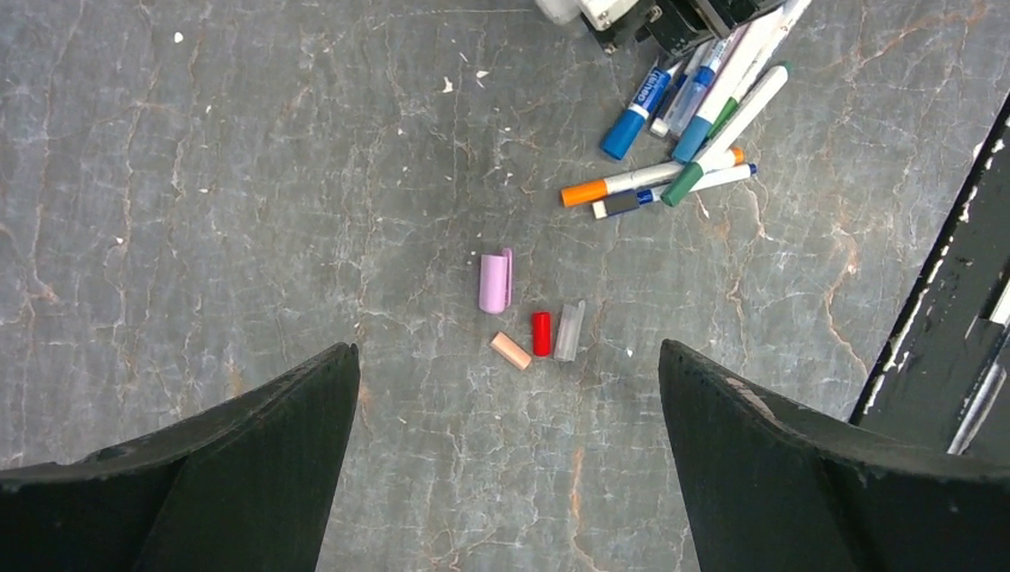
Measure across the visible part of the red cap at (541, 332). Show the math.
Physical size ≈ 3.1 cm
Opposite edges: (541, 312), (541, 355)
Apparent size = 355 - 312 = 43 px
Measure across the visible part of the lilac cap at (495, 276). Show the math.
Physical size ≈ 4.0 cm
Opposite edges: (494, 314), (497, 255)
Apparent size = √((497 - 494)² + (314 - 255)²) = 59 px
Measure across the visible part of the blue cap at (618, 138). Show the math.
Physical size ≈ 3.2 cm
Opposite edges: (608, 155), (635, 113)
Apparent size = √((635 - 608)² + (155 - 113)²) = 50 px
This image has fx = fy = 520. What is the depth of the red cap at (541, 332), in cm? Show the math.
Depth = focal length · physical size / apparent size = 520 · 3.1 / 43 = 37.5 cm
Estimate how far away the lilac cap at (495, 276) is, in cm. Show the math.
Depth = focal length · physical size / apparent size = 520 · 4.0 / 59 = 35.3 cm
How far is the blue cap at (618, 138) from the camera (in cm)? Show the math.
Depth = focal length · physical size / apparent size = 520 · 3.2 / 50 = 33.3 cm
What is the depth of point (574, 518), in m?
0.382
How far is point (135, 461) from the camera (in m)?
0.068
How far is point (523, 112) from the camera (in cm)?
35.8
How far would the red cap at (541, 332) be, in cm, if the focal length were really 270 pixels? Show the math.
Depth = focal length · physical size / apparent size = 270 · 3.1 / 43 = 19.5 cm
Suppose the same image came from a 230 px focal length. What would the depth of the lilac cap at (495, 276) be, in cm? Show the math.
Depth = focal length · physical size / apparent size = 230 · 4.0 / 59 = 15.6 cm
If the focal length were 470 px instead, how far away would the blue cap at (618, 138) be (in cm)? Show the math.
Depth = focal length · physical size / apparent size = 470 · 3.2 / 50 = 30.1 cm
